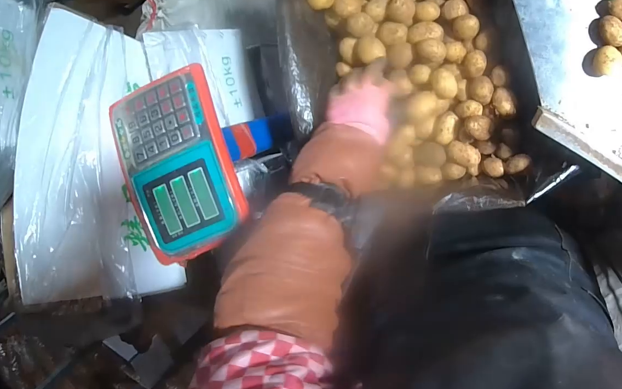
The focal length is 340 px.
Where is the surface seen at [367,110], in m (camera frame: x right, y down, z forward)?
(0.077, -0.119, 0.459)

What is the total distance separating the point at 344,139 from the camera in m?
0.405

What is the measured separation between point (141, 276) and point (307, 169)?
0.295 meters

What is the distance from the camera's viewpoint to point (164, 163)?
43.8 cm

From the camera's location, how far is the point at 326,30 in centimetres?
53.6

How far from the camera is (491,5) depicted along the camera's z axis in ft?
1.381

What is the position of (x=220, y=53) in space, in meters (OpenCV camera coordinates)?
(-0.204, -0.285, 0.647)

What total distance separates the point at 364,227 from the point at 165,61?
0.437m

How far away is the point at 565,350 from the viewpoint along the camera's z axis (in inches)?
6.39

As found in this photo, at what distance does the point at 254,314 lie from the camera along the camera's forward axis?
276mm

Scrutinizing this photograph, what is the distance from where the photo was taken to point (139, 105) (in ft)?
1.382

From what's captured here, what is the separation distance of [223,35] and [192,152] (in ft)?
1.197

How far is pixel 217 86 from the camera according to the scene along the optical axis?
0.626 metres

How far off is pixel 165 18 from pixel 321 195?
2.519 ft

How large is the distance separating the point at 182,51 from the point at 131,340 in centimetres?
97.7

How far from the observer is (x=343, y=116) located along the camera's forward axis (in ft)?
1.530

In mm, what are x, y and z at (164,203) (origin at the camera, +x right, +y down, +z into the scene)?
(-210, 13, 444)
